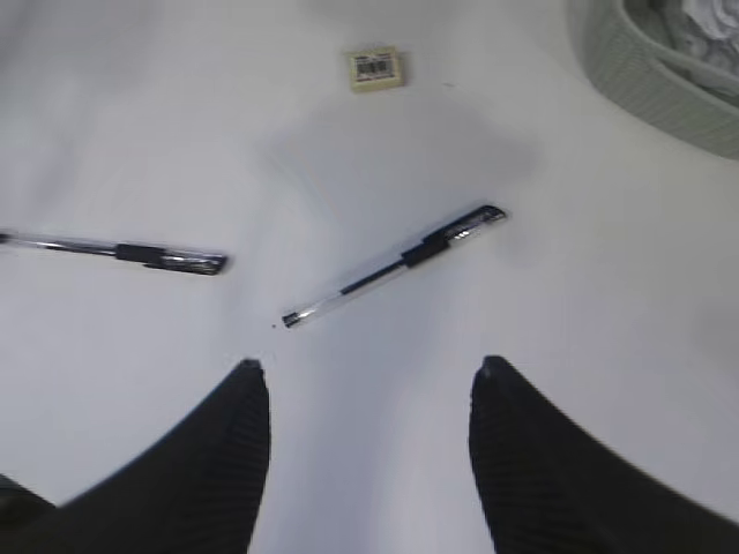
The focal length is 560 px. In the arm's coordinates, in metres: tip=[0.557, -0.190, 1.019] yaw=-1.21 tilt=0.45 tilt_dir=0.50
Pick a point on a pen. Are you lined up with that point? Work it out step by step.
Pen: pixel (394, 267)
Spot straight below the gripper: (384, 304)
Gap right in the picture ≈ 0.007 m
Gap up in the picture ≈ 0.023 m
Picture right, in the arm's axes = (cos(yaw), sin(yaw)) = (cos(-1.21), sin(-1.21)) = (0.353, -0.936)
Picture up, in the arm's axes = (-sin(yaw), cos(yaw)) = (0.936, 0.353)
Move = gap right × picture right + gap up × picture up = 0.007 × (0.353, -0.936) + 0.023 × (0.936, 0.353) = (0.024, 0.002) m
Goal = tip + move = (0.557, -0.190) + (0.024, 0.002) = (0.581, -0.188) m
Distance to move = √(0.024² + 0.002²) = 0.024 m
Lined up (within 0.02 m)? 0.024 ≥ 0.02, so no
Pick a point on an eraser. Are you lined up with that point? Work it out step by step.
Eraser: pixel (378, 66)
Spot straight below the gripper: (384, 304)
Gap right in the picture ≈ -0.002 m
Gap up in the picture ≈ 0.149 m
Picture right, in the arm's axes = (cos(yaw), sin(yaw)) = (cos(-1.21), sin(-1.21)) = (0.353, -0.936)
Picture up, in the arm's axes = (-sin(yaw), cos(yaw)) = (0.936, 0.353)
Move = gap right × picture right + gap up × picture up = -0.002 × (0.353, -0.936) + 0.149 × (0.936, 0.353) = (0.139, 0.054) m
Goal = tip + move = (0.557, -0.190) + (0.139, 0.054) = (0.696, -0.136) m
Distance to move = √(0.139² + 0.054²) = 0.149 m
Lined up (within 0.02 m)? 0.149 ≥ 0.02, so no
